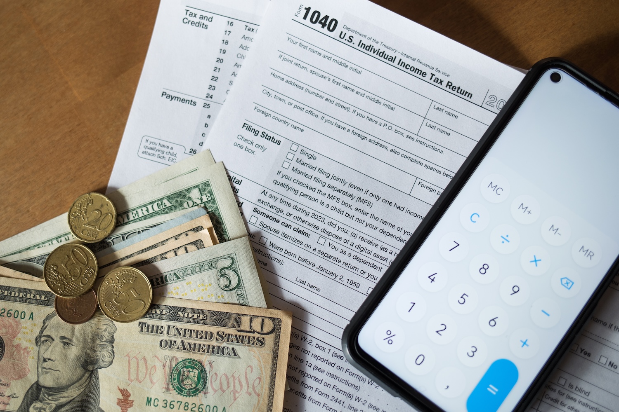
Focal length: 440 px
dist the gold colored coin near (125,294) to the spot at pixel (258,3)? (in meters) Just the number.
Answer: 0.144
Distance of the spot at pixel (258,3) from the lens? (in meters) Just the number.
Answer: 0.204
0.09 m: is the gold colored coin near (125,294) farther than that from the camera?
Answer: yes
